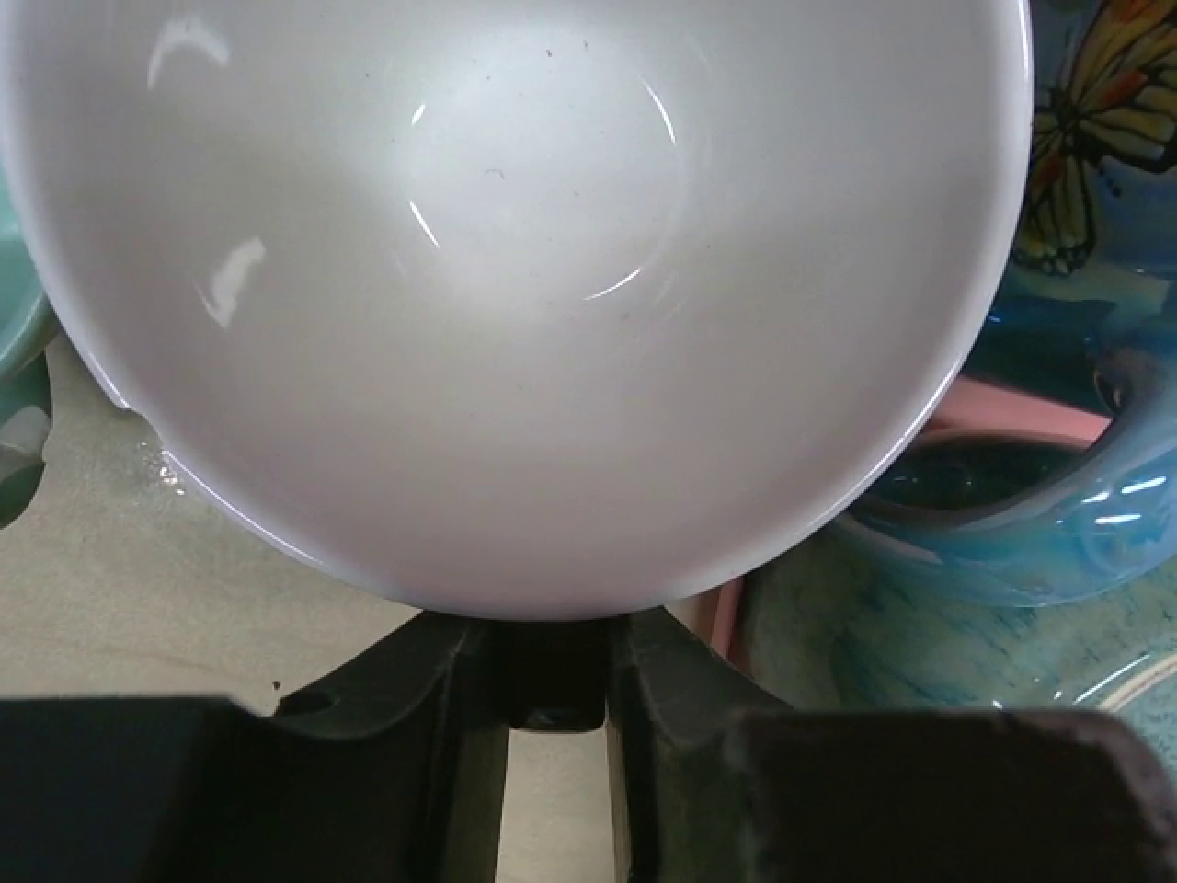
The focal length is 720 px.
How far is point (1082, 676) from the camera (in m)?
0.10
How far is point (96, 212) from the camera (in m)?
0.09
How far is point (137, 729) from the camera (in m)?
0.03
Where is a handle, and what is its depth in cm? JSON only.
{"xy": [1073, 534], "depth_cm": 8.6}
